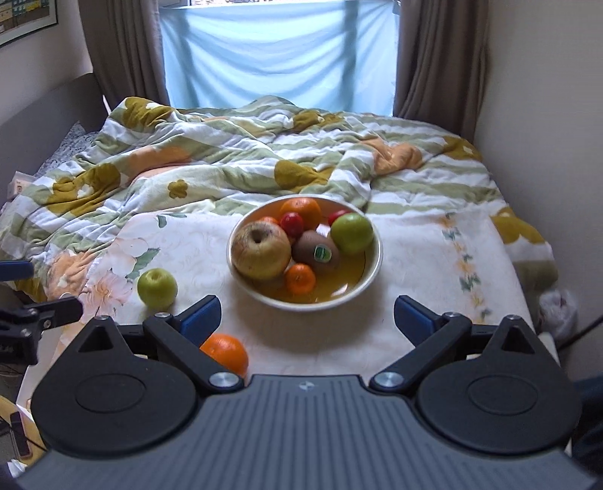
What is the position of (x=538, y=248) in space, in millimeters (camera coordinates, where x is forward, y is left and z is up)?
(485, -544, -40)

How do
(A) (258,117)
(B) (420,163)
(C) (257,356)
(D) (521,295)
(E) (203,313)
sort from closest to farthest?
(E) (203,313)
(C) (257,356)
(D) (521,295)
(B) (420,163)
(A) (258,117)

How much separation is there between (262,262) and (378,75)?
143.5 centimetres

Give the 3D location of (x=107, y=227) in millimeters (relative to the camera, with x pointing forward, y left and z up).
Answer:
(705, 601, 14)

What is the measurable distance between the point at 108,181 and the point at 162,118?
0.324 metres

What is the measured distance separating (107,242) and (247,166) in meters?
0.483

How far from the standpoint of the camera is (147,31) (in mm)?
987

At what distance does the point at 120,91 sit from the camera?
1.205m

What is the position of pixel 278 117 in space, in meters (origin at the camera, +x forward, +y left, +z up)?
(1.121, 0.112, 0.485)

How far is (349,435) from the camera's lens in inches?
1.61

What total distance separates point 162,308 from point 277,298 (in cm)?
14.7

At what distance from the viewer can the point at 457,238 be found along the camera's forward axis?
405 mm

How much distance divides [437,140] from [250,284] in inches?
39.81

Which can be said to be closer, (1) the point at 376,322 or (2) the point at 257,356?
(2) the point at 257,356

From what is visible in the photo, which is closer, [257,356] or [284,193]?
[257,356]

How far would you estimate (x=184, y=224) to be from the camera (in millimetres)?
436

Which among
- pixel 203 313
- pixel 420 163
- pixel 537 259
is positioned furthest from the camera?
pixel 420 163

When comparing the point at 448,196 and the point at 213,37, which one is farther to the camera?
the point at 213,37

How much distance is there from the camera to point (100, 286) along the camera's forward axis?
336 mm

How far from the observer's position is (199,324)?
105 mm

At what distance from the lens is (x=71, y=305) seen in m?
0.142

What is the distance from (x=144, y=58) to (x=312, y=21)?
904mm

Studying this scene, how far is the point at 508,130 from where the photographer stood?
0.891 meters
